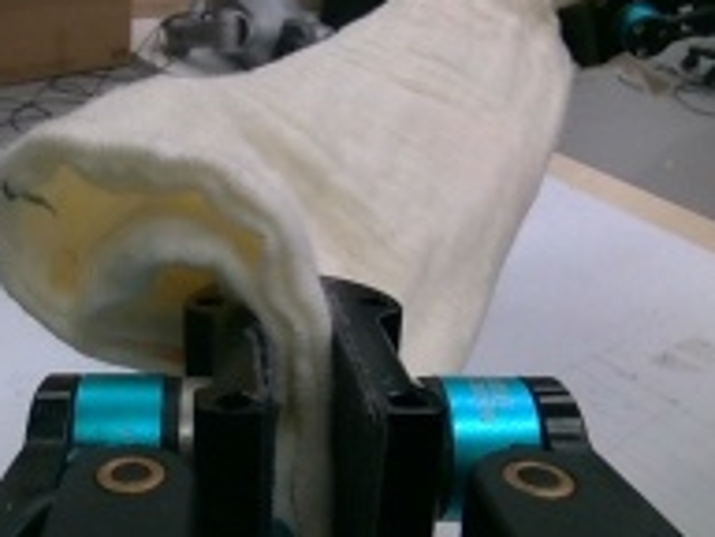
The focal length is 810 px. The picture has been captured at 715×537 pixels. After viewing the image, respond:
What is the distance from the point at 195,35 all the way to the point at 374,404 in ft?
8.914

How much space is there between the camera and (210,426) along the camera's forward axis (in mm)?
76

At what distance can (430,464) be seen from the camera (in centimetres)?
7.9

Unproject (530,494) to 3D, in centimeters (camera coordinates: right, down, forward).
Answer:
(1.4, 1.9, 7.1)

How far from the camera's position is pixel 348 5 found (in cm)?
321.5

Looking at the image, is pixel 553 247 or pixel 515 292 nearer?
pixel 515 292

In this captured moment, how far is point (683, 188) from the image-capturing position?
2.581 m

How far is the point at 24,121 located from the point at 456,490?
2291 millimetres

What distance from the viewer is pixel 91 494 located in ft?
0.209

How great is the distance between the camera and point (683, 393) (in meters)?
0.461

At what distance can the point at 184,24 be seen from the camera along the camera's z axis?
2642mm

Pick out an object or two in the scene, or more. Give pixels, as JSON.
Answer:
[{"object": "cloth", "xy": [307, 180]}]

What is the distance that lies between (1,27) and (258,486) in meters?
2.494

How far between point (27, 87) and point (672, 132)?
83.93 inches

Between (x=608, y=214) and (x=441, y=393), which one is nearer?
(x=441, y=393)

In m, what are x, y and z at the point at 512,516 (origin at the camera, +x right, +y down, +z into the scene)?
(0.012, 0.020, 0.068)

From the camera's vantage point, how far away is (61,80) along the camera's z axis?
8.023 feet

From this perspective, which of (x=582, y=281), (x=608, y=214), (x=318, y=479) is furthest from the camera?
(x=608, y=214)
